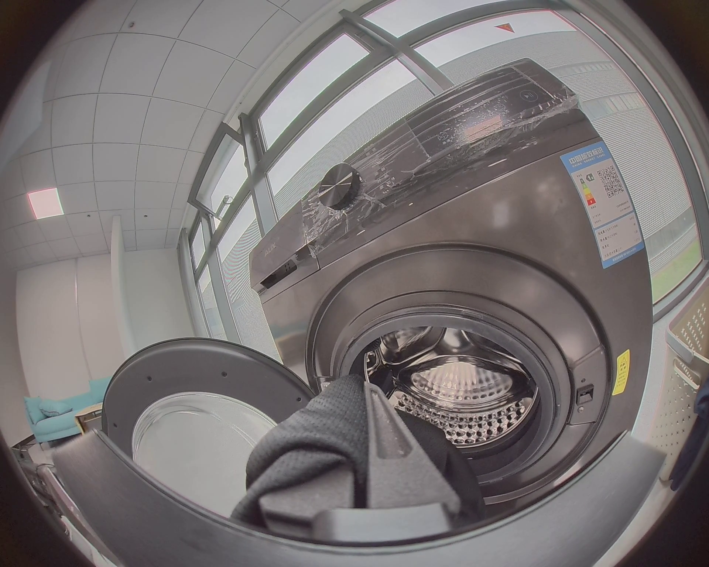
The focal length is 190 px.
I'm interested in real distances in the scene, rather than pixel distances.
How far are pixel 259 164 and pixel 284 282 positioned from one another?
5.979 ft

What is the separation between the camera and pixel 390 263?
22.2 centimetres

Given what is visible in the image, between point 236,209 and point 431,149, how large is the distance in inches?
89.88

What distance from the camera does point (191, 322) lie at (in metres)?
2.886

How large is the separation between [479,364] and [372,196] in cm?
49.3

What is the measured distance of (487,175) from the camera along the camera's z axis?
0.471ft

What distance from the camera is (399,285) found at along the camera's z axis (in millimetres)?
225

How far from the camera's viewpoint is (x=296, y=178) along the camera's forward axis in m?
1.380

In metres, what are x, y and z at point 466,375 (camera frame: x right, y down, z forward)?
(0.305, 0.255, 0.451)

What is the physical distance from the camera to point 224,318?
2247mm

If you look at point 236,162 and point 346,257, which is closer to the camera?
point 346,257

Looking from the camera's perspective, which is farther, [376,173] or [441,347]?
[441,347]

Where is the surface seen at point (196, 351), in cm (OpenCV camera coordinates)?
(-24.8, 10.8, 23.5)

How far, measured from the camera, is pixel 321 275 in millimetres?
278

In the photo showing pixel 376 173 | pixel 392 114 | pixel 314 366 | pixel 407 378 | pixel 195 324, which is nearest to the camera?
pixel 376 173

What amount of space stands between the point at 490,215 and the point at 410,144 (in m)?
0.113

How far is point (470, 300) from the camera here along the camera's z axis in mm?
183
